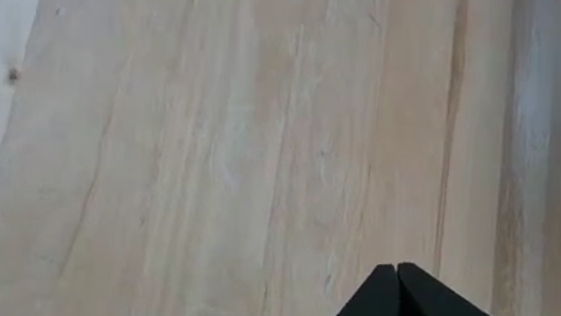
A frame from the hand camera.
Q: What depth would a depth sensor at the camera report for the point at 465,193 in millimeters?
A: ~249 millimeters
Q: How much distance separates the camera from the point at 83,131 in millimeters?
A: ~171 millimeters
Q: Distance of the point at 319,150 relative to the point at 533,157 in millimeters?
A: ~160 millimeters
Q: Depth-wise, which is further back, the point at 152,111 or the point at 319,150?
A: the point at 319,150
